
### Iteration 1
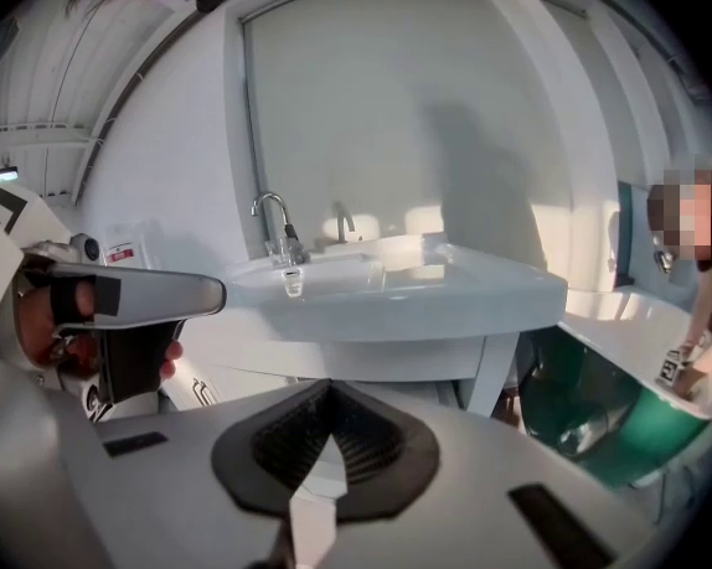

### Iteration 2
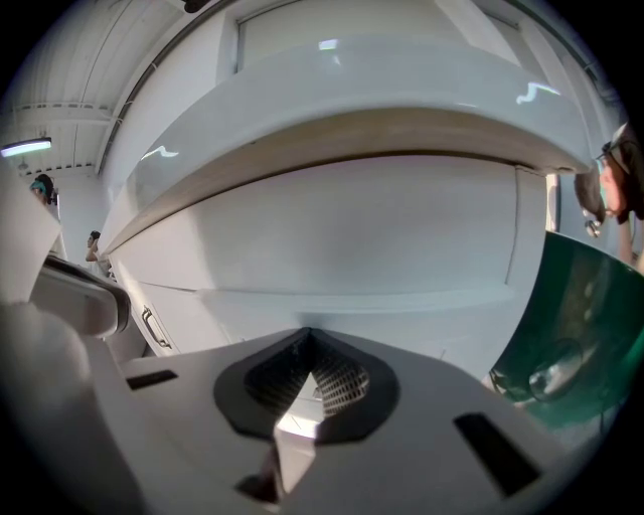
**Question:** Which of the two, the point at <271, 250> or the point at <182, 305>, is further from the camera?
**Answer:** The point at <182, 305>, it's more distant.

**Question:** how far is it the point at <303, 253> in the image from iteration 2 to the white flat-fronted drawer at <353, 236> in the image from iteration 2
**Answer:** Estimated: 0.034 m.

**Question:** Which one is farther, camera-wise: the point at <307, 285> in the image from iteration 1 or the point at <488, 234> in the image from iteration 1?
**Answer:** The point at <488, 234> in the image from iteration 1 is the more distant one.

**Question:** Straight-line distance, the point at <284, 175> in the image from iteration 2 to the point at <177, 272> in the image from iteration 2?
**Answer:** 0.170 m or so.

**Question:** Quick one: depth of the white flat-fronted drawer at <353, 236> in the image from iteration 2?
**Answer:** The camera is 0.090 m from the white flat-fronted drawer at <353, 236> in the image from iteration 2.

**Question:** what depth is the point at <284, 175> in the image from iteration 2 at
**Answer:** About 0.086 m.

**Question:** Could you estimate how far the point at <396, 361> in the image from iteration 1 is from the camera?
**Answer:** The point at <396, 361> in the image from iteration 1 sits about 0.230 m away.

